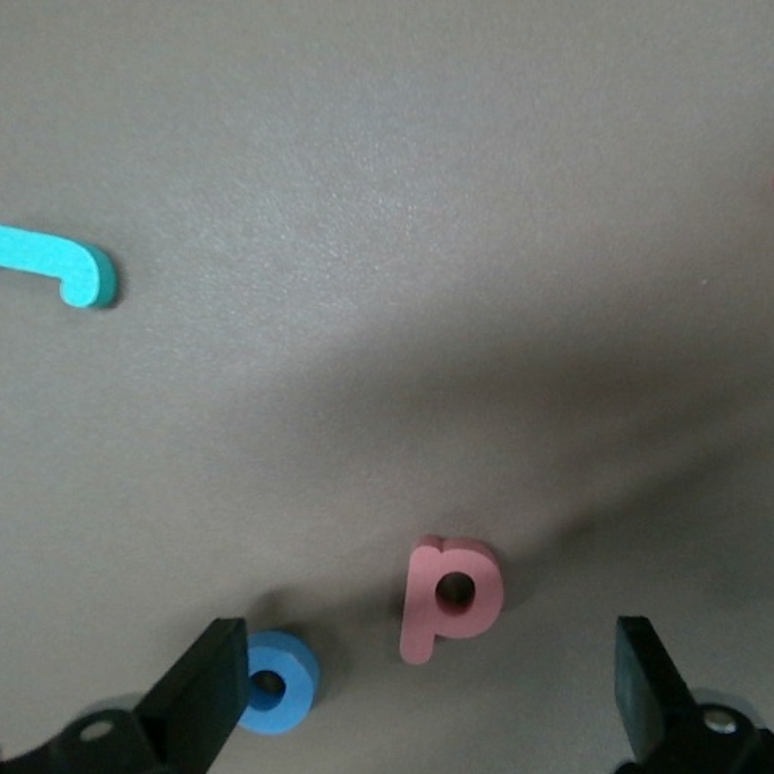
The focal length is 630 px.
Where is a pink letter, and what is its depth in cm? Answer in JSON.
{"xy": [429, 616], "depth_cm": 16.1}
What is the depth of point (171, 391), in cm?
15.6
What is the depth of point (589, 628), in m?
0.17
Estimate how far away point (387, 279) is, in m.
0.15
